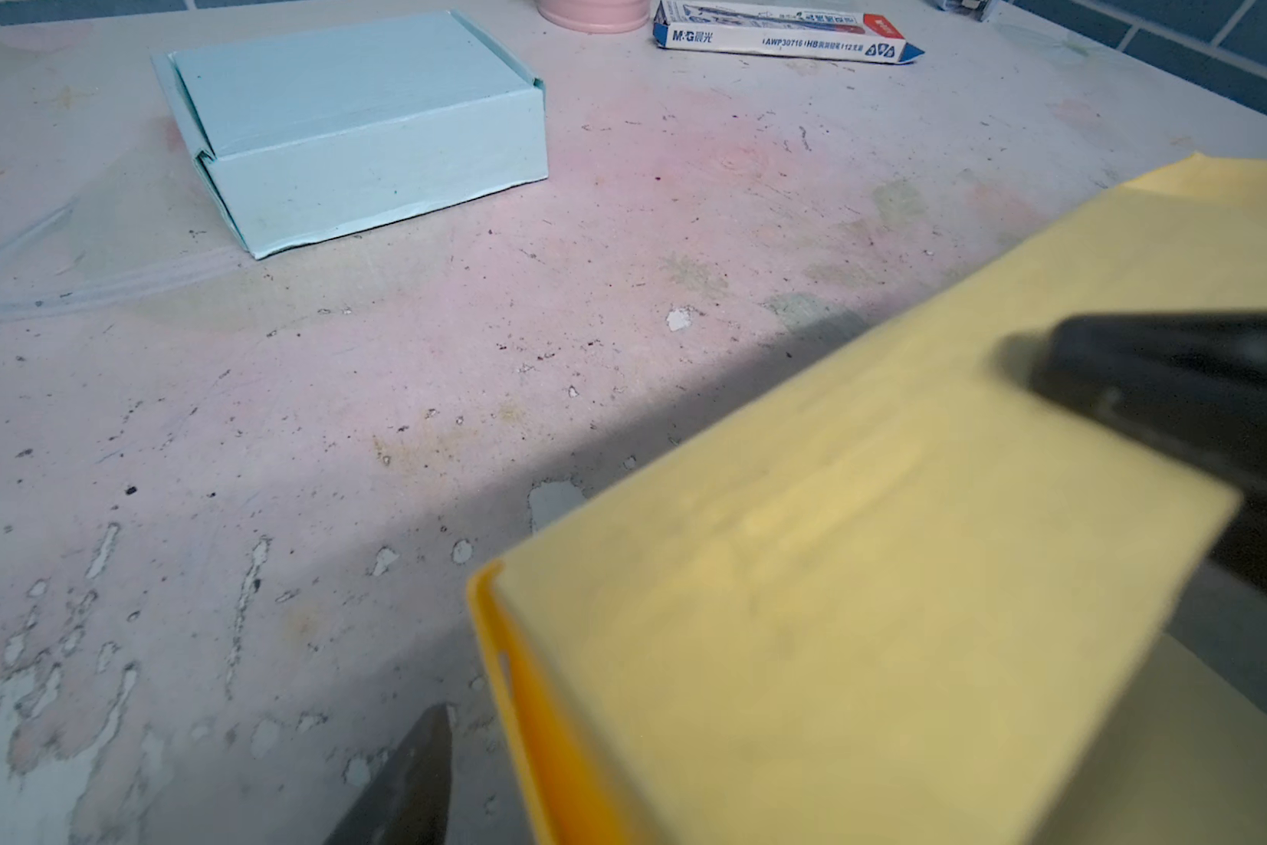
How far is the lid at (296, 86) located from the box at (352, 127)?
~4.6 centimeters

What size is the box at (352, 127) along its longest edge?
~15.4 centimeters

